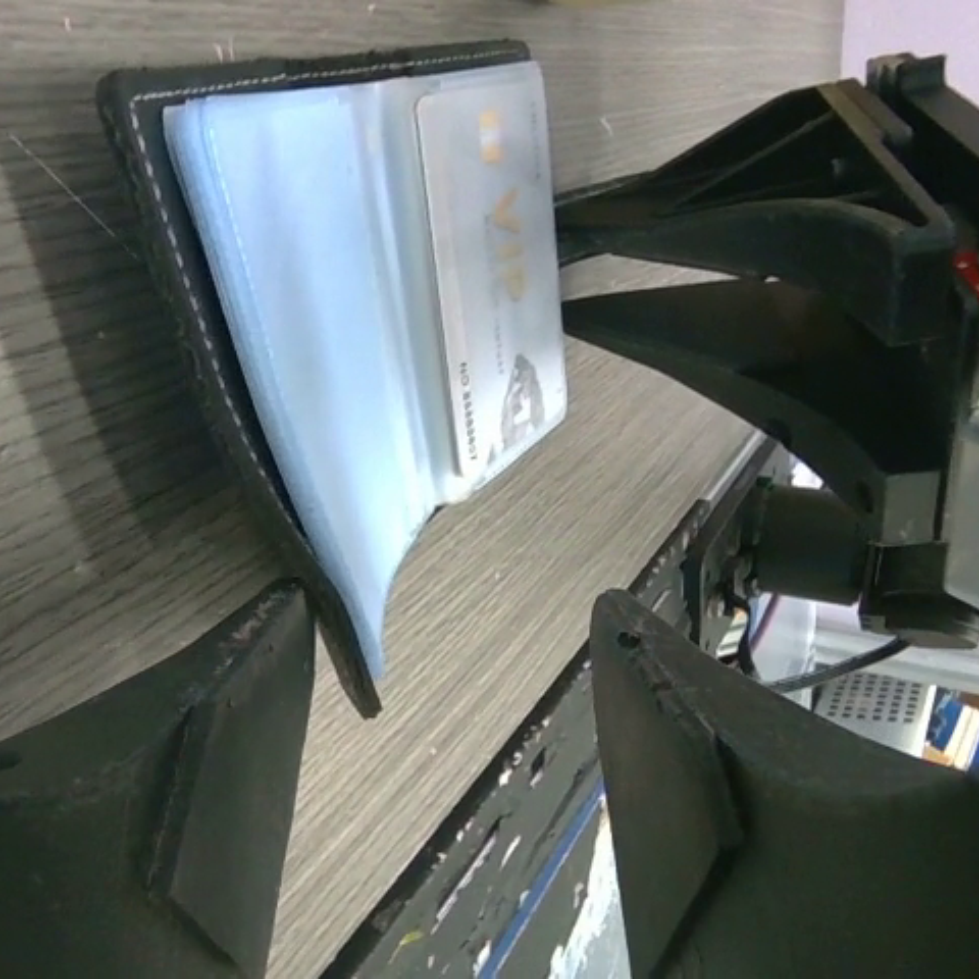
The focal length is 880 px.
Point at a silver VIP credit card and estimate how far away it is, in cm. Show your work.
Position in the image: (478, 121)
Edge pixels: (477, 85), (518, 456)
Size in the image = sqrt((518 - 477)^2 + (456 - 85)^2) = 373 px
Physical size: about 8.9 cm
Distance from the camera = focal length * physical size / size in the image = 880 * 8.9 / 373 = 21.0 cm
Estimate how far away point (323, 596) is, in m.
0.160
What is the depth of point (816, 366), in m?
0.218
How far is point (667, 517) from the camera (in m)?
0.395
